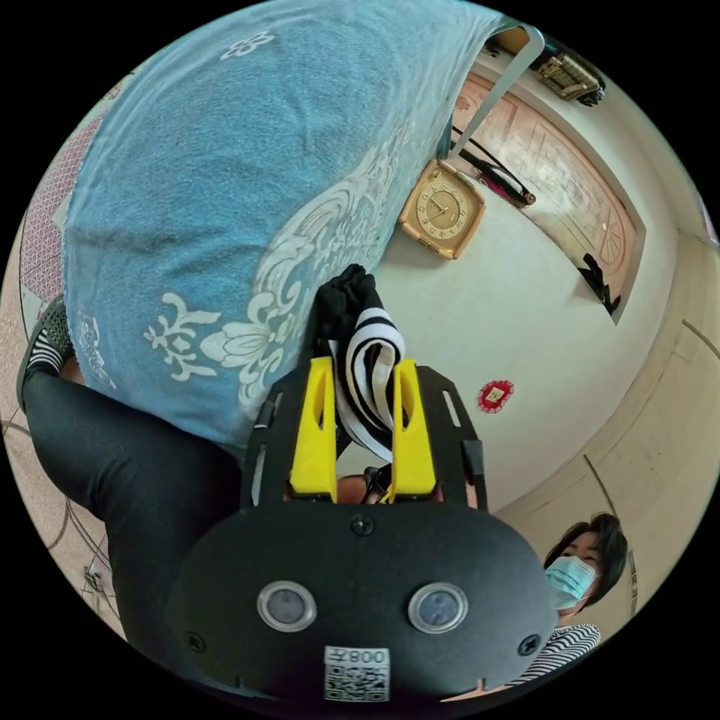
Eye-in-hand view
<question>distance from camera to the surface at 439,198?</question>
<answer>around 944 mm</answer>
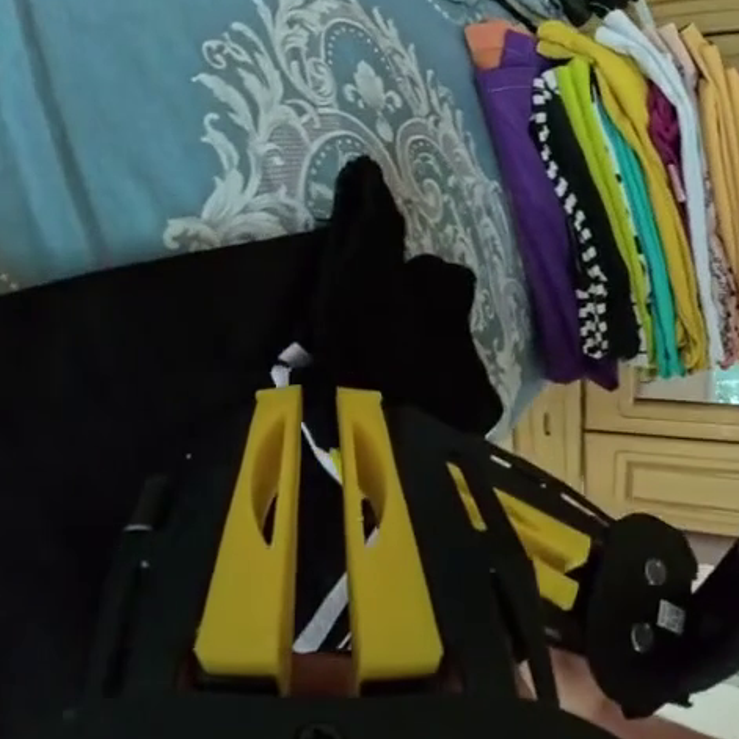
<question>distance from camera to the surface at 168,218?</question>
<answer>around 217 mm</answer>
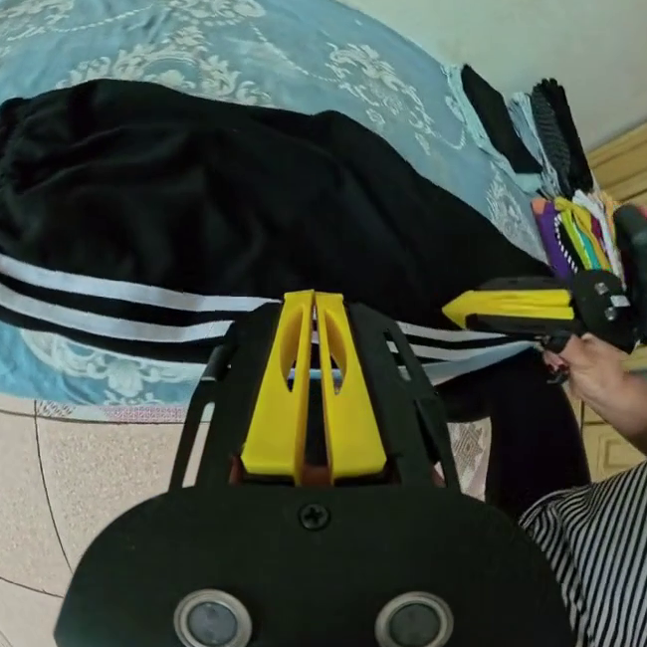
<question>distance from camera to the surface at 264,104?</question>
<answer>around 381 mm</answer>
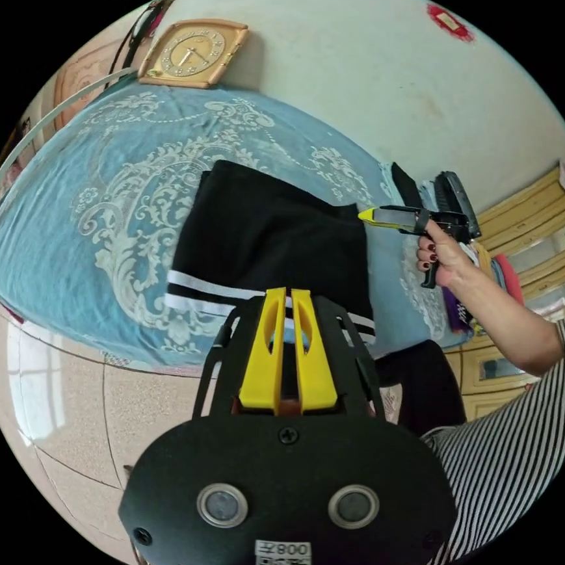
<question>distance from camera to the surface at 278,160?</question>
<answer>around 551 mm</answer>
